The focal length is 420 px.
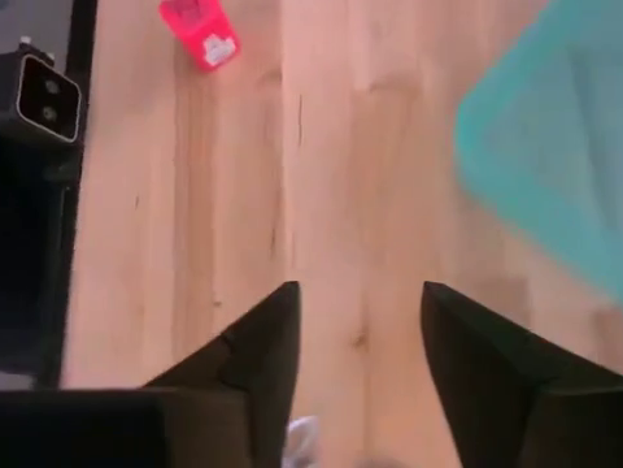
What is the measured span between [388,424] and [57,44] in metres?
0.352

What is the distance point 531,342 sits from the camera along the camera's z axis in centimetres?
7.0

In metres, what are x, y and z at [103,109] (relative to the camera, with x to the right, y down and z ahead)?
(-0.148, -0.088, 0.304)

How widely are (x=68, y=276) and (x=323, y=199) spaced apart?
0.570 feet

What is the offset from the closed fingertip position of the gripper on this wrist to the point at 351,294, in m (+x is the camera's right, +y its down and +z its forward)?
(0.008, 0.017, 0.135)

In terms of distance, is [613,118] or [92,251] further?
[92,251]

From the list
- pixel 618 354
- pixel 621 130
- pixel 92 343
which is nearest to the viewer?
pixel 618 354

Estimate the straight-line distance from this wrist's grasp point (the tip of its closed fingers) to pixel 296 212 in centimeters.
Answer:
15.7

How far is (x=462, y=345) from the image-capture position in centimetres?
7.8

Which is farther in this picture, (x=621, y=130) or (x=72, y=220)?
(x=72, y=220)

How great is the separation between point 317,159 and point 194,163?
0.082 m

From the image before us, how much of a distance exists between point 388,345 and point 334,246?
0.064 metres

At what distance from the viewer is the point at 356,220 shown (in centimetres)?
25.2

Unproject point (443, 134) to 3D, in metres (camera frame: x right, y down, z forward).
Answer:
(0.080, -0.060, 0.253)

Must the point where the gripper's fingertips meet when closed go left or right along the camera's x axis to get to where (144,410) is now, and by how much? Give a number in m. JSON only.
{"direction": "left", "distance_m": 0.029}

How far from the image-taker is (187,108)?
291 millimetres

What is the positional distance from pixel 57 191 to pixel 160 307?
11.3 cm

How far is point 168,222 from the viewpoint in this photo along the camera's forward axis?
276 mm

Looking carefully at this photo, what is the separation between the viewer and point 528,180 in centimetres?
23.8

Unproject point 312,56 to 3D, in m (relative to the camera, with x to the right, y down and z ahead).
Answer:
(0.001, -0.118, 0.282)

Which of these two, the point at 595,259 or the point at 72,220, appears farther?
the point at 72,220

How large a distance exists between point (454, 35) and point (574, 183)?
4.64 inches

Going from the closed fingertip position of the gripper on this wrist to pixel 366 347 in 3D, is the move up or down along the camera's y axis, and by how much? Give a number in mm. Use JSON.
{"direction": "down", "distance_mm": 45}

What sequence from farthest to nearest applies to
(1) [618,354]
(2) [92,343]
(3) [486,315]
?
(2) [92,343] → (1) [618,354] → (3) [486,315]

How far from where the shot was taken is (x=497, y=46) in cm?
25.8

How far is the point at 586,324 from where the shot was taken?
0.218 m

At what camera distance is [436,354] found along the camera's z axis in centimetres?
9.3
